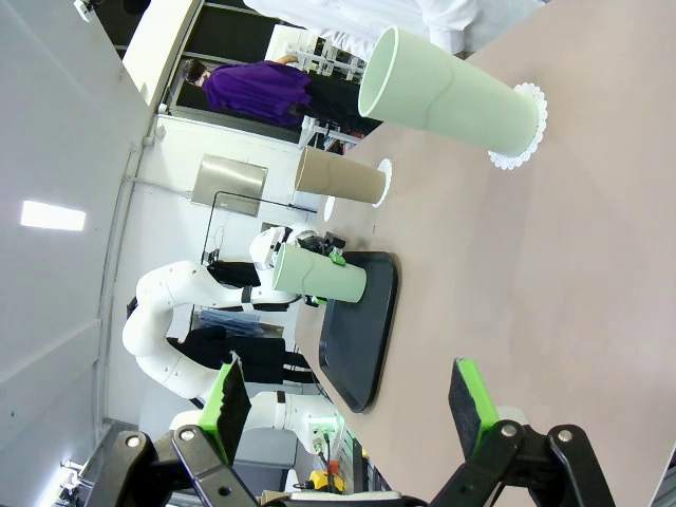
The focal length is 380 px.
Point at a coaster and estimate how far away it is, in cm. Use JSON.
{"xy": [386, 166], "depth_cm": 70.3}
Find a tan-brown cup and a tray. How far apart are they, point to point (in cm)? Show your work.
Tan-brown cup: pixel (338, 176), depth: about 66.0 cm
Tray: pixel (364, 327), depth: about 64.7 cm
Gap across the image: about 26.6 cm
Depth gap = 66.0 - 64.7 = 1.3 cm
Straight-line distance = sqrt(gap across the image^2 + depth gap^2) = sqrt(26.6^2 + 1.3^2) = 26.6 cm
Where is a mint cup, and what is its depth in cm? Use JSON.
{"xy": [449, 95], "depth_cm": 28.5}
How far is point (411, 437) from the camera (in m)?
0.433
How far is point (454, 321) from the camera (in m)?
0.403
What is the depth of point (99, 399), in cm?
383.4
